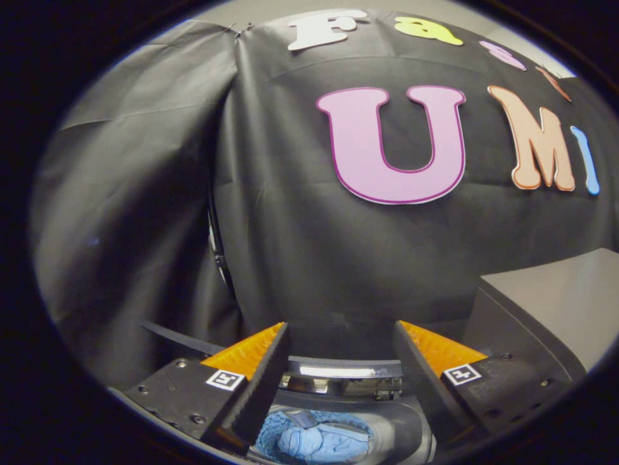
[INFO] the black booth wall at (314, 258) depth value (cm): 44.8
[INFO] the spot at pixel (198, 315) depth value (cm): 38.8
[INFO] the spot at pixel (205, 329) depth value (cm): 38.9
